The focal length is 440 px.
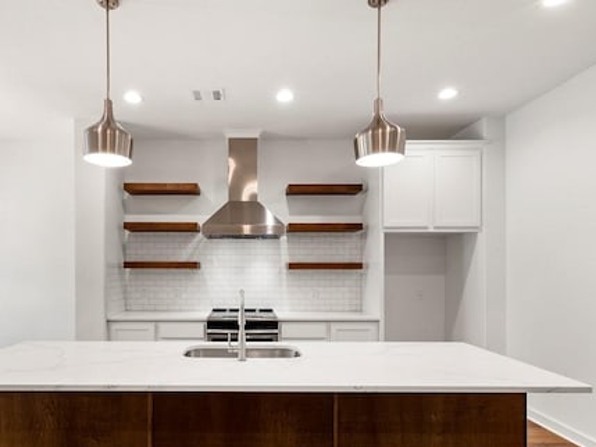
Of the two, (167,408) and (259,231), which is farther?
(259,231)

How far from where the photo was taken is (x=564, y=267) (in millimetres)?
3689

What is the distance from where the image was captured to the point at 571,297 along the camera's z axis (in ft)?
11.9

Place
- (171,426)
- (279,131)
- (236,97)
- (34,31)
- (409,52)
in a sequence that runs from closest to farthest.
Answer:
(171,426)
(34,31)
(409,52)
(236,97)
(279,131)

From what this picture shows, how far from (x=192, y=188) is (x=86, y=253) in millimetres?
1241

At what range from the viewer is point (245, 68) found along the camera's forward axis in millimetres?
3139

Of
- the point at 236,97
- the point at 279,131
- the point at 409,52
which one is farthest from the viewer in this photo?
the point at 279,131

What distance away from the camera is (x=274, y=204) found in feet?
16.2

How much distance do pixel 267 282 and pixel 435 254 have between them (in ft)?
6.13

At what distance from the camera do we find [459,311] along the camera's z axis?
481 cm

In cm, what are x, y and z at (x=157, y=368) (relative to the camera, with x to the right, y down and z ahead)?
(-69, 71, 208)

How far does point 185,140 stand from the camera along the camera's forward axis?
485 centimetres

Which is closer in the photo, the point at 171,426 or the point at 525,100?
the point at 171,426

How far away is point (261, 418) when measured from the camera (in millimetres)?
2034

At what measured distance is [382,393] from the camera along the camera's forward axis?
2.08 meters

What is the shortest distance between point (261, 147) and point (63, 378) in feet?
11.5

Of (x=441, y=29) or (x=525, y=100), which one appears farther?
(x=525, y=100)

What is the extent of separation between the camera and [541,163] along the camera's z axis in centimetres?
397

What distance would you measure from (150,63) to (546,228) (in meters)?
3.34

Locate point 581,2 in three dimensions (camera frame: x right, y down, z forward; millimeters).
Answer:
(1482, -1174, 2582)

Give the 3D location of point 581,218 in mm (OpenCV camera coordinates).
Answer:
(2047, -32, 3539)

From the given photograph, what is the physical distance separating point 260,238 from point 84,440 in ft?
10.0

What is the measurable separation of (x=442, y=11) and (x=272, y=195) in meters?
2.74
